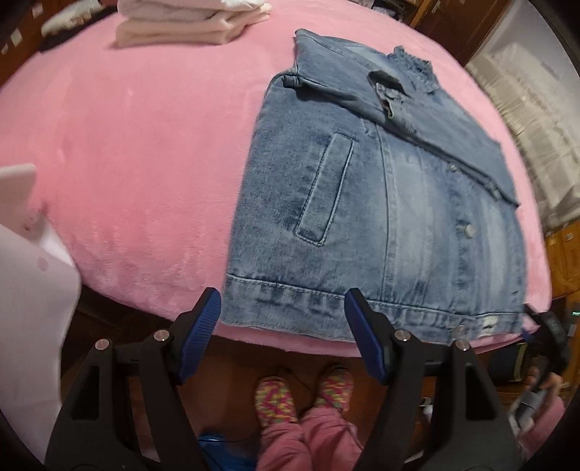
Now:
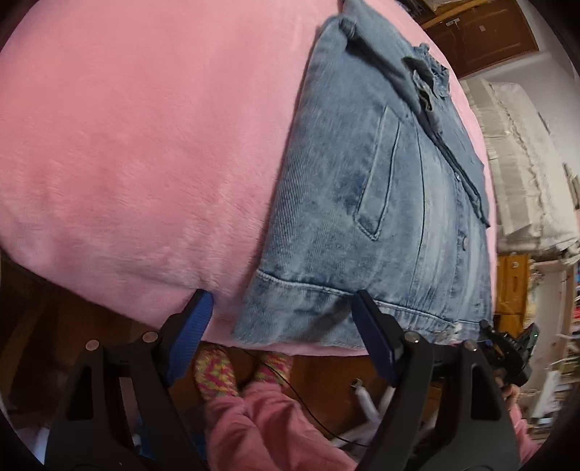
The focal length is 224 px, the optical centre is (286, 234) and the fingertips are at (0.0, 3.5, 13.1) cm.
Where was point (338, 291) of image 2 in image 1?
[291, 286]
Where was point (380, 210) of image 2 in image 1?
[324, 222]
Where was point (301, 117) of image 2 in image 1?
[242, 177]
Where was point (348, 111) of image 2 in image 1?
[281, 157]
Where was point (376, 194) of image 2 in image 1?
[318, 210]
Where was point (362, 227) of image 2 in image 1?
[303, 238]
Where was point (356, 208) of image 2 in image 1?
[296, 225]
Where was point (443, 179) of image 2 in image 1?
[423, 175]
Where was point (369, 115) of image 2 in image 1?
[309, 151]
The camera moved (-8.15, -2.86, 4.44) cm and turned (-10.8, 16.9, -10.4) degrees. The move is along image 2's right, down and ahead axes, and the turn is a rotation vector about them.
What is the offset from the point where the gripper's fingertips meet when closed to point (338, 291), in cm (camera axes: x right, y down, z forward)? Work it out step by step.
In image 1: (291, 286)
Lens distortion: small
Without the rotation = (291, 286) rotated by (10.8, -16.9, 10.4) degrees = (218, 238)
Disparity in x = 218 - 338 = -120 px
Pixels from centre = 218 - 286 = -68 px
Depth = (focal length × move right - pixels from centre × move ahead) / disparity = (224 × (-8.15) - (-68) × 4.44) / (-120) = (-1825.6 - (-301.92)) / (-120) = -1523.68 / (-120) = 12.7 cm
Right of the camera ≈ 3.1 cm
Down from the camera ≈ 3.4 cm
From the fingertips = (right, down, depth) - fingertips = (3.1, 3.4, 12.7) - (0.0, 3.5, 13.1) = (3.1, -0.1, -0.4) cm
Between the fingers? maybe
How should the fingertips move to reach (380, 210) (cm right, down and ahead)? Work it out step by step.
In image 1: (324, 222)
Lens distortion: small
Without the rotation = (324, 222) rotated by (10.8, -16.9, 10.4) degrees = (263, 180)
Disparity in x = 263 - 380 = -117 px
Pixels from centre = 263 - 286 = -23 px
Depth = (focal length × move right - pixels from centre × move ahead) / disparity = (224 × (-8.15) - (-23) × 4.44) / (-117) = (-1825.6 - (-102.12)) / (-117) = -1723.48 / (-117) = 14.7 cm
Right of the camera ≈ 6.7 cm
Down from the camera ≈ -1.7 cm
From the fingertips = (right, down, depth) - fingertips = (6.7, -1.7, 14.7) - (0.0, 3.5, 13.1) = (6.7, -5.2, 1.6) cm
Between the fingers? no
